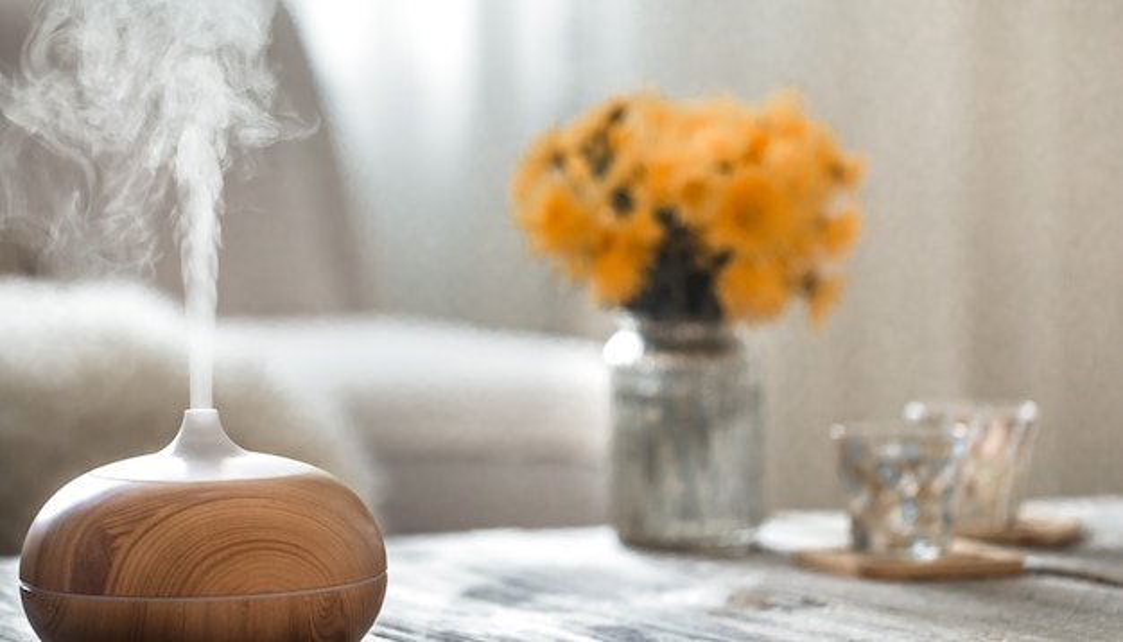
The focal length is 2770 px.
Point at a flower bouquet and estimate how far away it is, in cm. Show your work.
Position in the image: (691, 282)
Endpoints: (687, 547), (691, 103)
Size in pixels = √((691 − 687)² + (547 − 103)²) = 444 px
True size ≈ 27.6 cm
Distance = focal length × true size ÷ size in pixels = 2770 × 27.6 ÷ 444 = 172.2 cm
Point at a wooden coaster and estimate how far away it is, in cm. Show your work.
Position in the image: (917, 569)
Endpoints: (795, 560), (1023, 563)
Size in pixels = √((1023 − 795)² + (563 − 560)²) = 228 px
True size ≈ 13.0 cm
Distance = focal length × true size ÷ size in pixels = 2770 × 13.0 ÷ 228 = 157.9 cm
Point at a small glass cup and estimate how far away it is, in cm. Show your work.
Position in the image: (899, 485)
Endpoints: (885, 422), (915, 558)
Size in pixels = √((915 − 885)² + (558 − 422)²) = 139 px
True size ≈ 8.2 cm
Distance = focal length × true size ÷ size in pixels = 2770 × 8.2 ÷ 139 = 163.4 cm
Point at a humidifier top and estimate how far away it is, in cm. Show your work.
Position in the image: (201, 458)
Endpoints: (90, 472), (314, 467)
Size in pixels = √((314 − 90)² + (472 − 467)²) = 224 px
True size ≈ 10.5 cm
Distance = focal length × true size ÷ size in pixels = 2770 × 10.5 ÷ 224 = 129.8 cm
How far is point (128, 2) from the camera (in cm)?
152.2
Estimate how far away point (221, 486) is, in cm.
126.5
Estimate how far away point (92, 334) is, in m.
1.989
